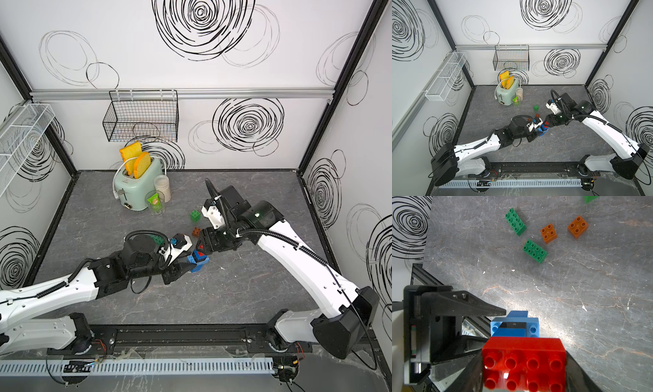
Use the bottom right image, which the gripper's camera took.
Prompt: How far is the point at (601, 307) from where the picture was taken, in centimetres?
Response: Its depth is about 26.1 centimetres.

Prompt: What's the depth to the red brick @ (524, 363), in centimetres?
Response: The red brick @ (524, 363) sits about 8.1 centimetres away.

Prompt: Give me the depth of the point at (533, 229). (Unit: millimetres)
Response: The point at (533, 229) sits about 306 millimetres away.

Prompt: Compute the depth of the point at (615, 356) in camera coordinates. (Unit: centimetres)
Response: Estimated at 25.9 centimetres.

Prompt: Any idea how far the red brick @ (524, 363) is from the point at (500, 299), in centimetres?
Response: Close to 30.1 centimetres.

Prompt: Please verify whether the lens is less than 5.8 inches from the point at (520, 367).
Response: Yes.

